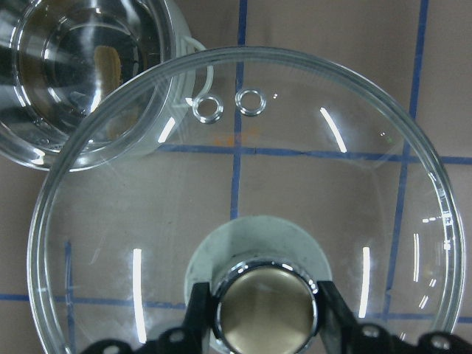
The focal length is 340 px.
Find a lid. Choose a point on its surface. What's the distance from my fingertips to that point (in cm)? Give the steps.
Where the fingertips would meet: at (262, 300), depth ≈ 16.0 cm
Lid: at (287, 172), depth ≈ 45.3 cm
Forward = object depth - fingertip depth = 45.3 - 16.0 = 29.3 cm
Right of the fingertips ≈ 5.5 cm
Down from the fingertips ≈ -6.3 cm
Straight-line distance = sqrt(forward^2 + right^2 + down^2) = sqrt(29.3^2 + 5.5^2 + (-6.3)^2) = 30.5 cm
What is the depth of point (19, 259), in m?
0.517
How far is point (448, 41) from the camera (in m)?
0.451
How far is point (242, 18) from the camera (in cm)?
45.3
